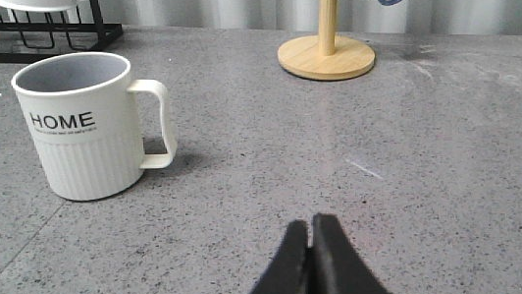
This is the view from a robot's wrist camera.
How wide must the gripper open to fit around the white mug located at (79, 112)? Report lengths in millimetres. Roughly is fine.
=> 101 millimeters
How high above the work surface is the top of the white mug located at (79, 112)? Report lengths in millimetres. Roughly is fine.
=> 95 millimeters
